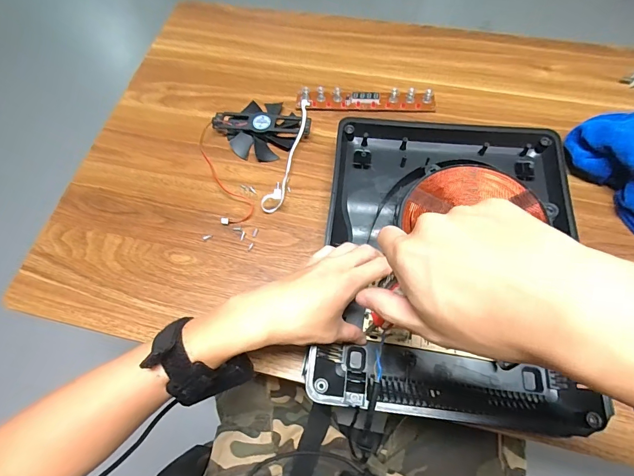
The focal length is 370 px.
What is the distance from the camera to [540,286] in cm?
16.3

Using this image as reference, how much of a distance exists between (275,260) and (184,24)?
1.598 ft

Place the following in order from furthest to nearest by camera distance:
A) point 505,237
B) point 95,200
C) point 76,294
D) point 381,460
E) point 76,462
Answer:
point 381,460 > point 95,200 > point 76,294 > point 76,462 > point 505,237

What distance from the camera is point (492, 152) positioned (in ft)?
1.601

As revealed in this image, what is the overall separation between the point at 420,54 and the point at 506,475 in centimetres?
64.1

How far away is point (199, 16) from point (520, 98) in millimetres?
564

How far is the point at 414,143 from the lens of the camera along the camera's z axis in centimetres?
49.8

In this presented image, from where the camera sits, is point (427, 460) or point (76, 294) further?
point (427, 460)

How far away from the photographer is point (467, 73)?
58.9 centimetres

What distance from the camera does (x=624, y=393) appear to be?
0.481 ft

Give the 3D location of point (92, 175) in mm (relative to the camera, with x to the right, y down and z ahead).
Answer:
(-321, -90, 528)

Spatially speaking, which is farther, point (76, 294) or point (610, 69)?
point (610, 69)

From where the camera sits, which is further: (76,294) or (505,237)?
(76,294)

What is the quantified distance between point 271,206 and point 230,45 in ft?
1.107

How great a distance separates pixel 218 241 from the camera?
0.481 metres

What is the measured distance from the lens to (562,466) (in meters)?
0.877

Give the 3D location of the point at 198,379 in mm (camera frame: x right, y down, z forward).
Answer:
(-98, 117, 305)

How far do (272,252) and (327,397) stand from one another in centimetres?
19.3

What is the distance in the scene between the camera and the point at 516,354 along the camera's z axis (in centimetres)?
17.6

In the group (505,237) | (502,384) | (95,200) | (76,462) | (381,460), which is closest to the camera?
(505,237)

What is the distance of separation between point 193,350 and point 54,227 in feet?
1.126

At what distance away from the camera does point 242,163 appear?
52.9 cm

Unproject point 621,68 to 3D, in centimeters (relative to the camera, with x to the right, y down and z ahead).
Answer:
(47.6, -26.5, 57.6)
